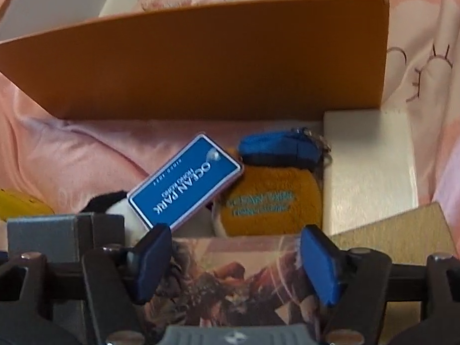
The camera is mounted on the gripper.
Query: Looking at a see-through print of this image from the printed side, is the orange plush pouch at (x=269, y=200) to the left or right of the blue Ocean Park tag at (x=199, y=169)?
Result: right
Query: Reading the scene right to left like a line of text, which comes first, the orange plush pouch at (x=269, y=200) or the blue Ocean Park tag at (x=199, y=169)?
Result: the orange plush pouch
